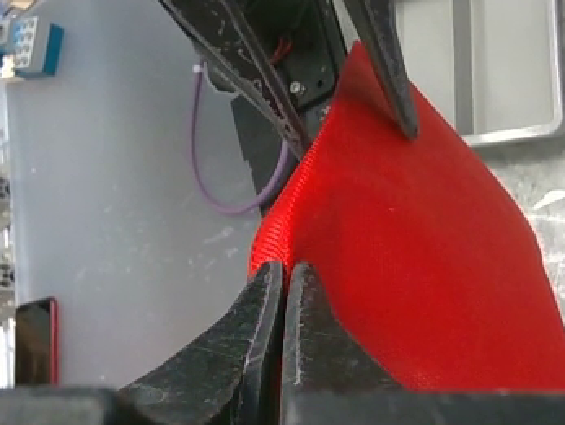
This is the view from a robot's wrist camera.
> Is pixel (7, 88) nearer the camera than pixel (287, 236) is? (yes/no)
no
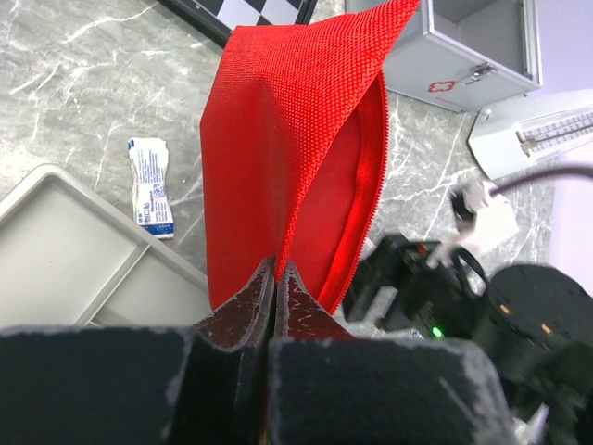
> Is pixel (442, 86) nearer the camera than pixel (38, 285) is? (yes/no)
no
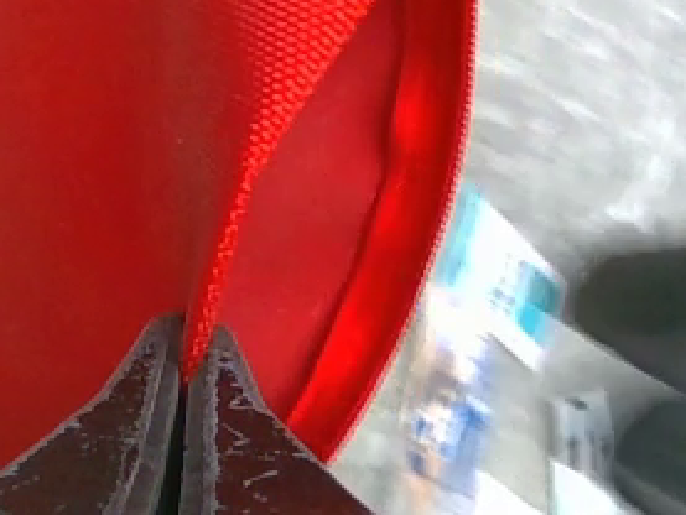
> Is pixel (461, 33) nearer the camera than pixel (40, 471) is? (yes/no)
no
